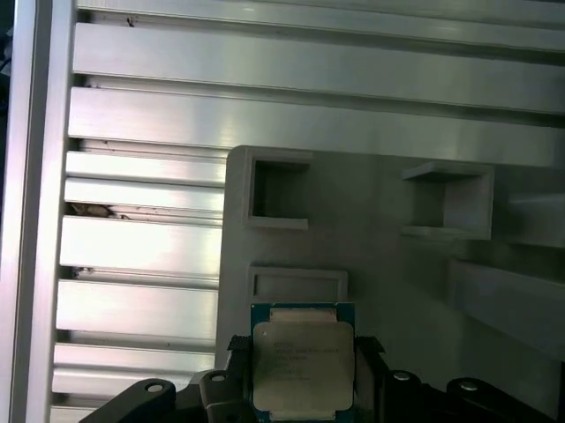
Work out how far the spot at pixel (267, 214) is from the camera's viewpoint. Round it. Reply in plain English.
The camera is separated from the spot at pixel (267, 214) by 8 inches.
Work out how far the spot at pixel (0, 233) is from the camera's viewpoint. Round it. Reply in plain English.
The camera is separated from the spot at pixel (0, 233) by 8 inches.
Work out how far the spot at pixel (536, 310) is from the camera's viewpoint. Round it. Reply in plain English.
The camera is separated from the spot at pixel (536, 310) by 6 inches.
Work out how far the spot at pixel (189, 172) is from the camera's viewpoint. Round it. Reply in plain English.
The camera is separated from the spot at pixel (189, 172) by 8 inches.
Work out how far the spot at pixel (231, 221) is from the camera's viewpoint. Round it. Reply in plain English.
The camera is separated from the spot at pixel (231, 221) by 8 inches.
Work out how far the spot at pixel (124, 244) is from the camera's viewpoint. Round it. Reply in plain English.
The camera is separated from the spot at pixel (124, 244) by 8 inches.
